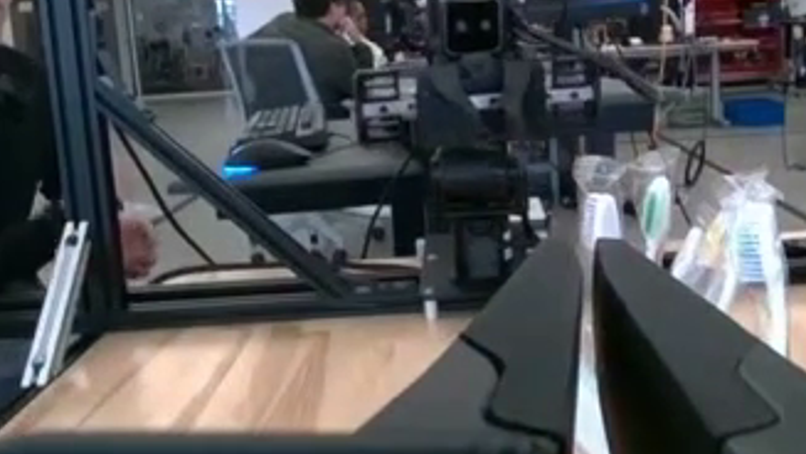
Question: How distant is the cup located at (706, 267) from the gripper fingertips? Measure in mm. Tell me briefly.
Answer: The cup located at (706, 267) is located 303 mm from the end effector's fingertips.

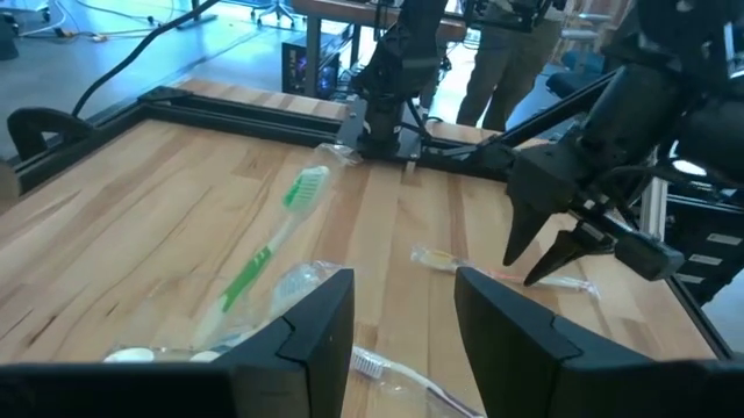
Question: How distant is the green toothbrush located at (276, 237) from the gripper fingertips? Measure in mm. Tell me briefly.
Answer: The green toothbrush located at (276, 237) is located 135 mm from the end effector's fingertips.

